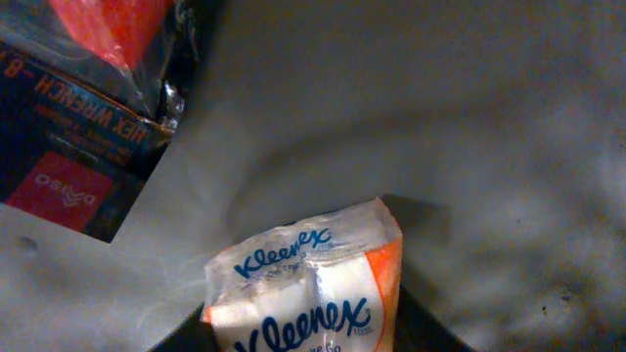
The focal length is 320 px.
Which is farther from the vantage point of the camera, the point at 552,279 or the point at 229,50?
the point at 552,279

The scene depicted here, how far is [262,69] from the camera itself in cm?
7.6

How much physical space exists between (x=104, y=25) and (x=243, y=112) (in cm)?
3.2

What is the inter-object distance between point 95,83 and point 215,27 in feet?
0.09

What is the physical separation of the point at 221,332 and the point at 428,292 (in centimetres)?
6.9

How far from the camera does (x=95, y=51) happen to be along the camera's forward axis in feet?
0.21

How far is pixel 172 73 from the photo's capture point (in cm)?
7.2

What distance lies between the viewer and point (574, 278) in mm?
106

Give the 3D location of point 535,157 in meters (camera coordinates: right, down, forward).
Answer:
(0.063, -0.005, 0.090)

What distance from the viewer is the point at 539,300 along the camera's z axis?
10.9 cm

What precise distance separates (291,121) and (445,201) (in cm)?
5.0

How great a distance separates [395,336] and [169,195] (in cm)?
6.5

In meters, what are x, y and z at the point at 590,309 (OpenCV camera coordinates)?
(0.097, 0.047, 0.110)

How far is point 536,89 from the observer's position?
0.08 meters

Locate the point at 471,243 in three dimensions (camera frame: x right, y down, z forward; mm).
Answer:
(49, 21, 99)

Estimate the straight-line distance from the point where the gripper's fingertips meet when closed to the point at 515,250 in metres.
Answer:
0.07

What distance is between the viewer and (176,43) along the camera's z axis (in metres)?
0.07

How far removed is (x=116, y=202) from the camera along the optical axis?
0.07 metres

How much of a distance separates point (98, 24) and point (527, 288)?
0.14m

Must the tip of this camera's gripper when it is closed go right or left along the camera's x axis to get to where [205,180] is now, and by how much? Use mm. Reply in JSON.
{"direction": "left", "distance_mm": 28}

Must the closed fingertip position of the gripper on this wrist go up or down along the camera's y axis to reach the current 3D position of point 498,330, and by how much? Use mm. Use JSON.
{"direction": "down", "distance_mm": 21}

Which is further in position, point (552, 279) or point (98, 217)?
point (552, 279)

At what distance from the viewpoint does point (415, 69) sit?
79mm

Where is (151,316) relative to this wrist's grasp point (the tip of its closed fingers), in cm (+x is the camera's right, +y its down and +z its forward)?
(-4.8, 0.9, 0.0)

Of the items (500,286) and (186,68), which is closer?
(186,68)
